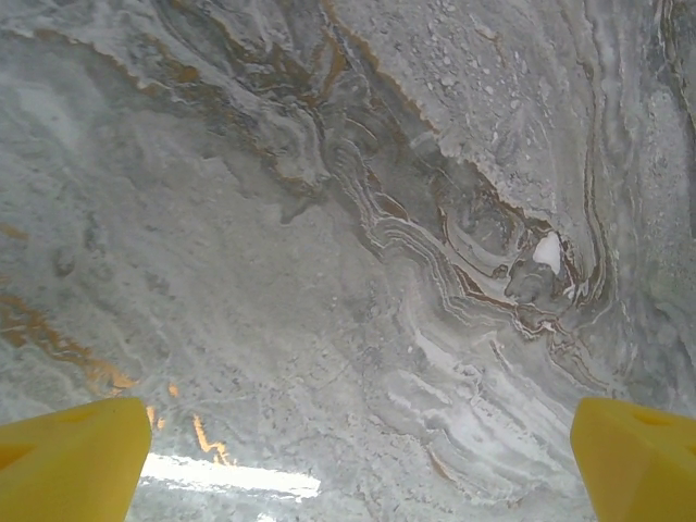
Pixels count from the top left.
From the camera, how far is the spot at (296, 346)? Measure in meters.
0.147m.

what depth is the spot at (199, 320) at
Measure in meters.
0.131m.

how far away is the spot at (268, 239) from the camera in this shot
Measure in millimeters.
139mm.

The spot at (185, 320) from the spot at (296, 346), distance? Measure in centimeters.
3.8cm.

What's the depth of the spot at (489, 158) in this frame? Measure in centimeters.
18.1cm.

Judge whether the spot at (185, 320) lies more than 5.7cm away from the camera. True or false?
True.

